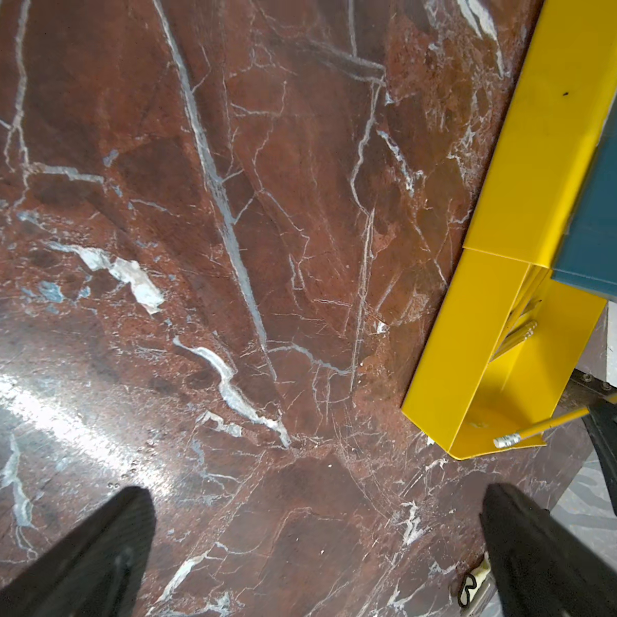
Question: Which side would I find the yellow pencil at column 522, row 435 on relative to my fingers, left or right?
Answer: right

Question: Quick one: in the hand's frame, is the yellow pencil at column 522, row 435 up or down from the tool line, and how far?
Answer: 15.8 cm down

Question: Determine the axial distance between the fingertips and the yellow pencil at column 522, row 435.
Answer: 17.4 cm

